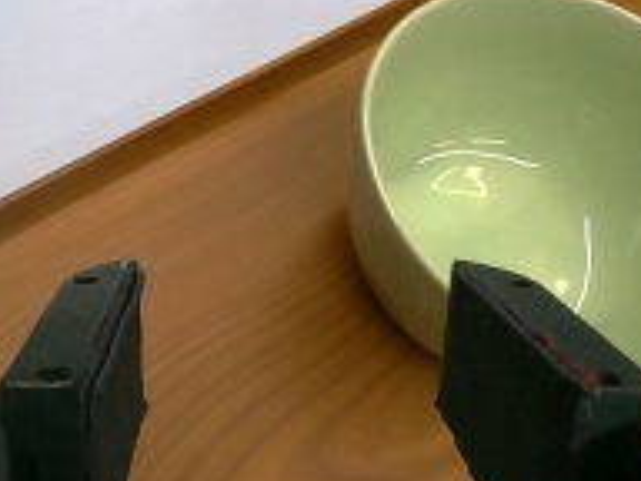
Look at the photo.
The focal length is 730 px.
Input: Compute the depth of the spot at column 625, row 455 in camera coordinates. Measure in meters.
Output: 0.077 meters.
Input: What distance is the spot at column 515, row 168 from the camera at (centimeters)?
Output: 26.6 centimeters.
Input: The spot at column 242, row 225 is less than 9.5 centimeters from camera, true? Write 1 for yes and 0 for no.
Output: 0
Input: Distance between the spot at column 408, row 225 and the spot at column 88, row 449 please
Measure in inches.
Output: 7.5 inches.
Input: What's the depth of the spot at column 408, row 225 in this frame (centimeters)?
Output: 25.2 centimeters.
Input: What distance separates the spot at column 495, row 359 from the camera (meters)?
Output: 0.092 meters.
